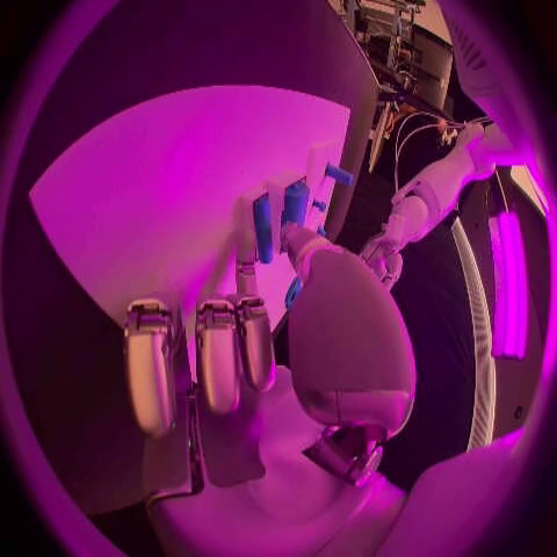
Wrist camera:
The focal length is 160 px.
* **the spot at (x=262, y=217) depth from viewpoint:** 0.122 metres.
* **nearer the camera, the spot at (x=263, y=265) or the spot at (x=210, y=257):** The spot at (x=210, y=257).
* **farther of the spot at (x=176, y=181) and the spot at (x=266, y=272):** The spot at (x=266, y=272).
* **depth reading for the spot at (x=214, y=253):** 0.120 metres.
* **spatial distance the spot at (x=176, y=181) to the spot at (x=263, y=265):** 0.135 metres.
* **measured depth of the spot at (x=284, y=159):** 0.139 metres.
